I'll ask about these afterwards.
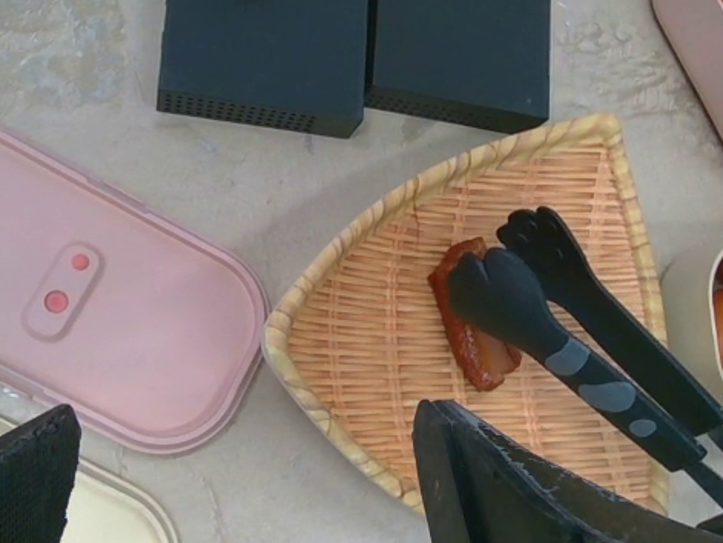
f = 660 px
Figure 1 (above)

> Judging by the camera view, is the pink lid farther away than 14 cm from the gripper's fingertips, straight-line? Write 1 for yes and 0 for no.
1
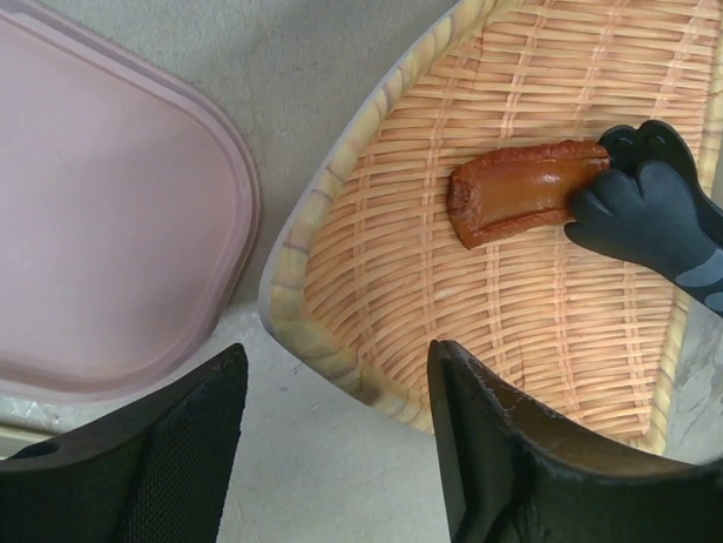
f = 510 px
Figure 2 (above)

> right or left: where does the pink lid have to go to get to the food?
right
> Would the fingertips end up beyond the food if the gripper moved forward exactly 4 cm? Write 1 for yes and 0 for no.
0
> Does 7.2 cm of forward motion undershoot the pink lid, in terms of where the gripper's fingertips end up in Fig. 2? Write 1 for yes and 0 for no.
0
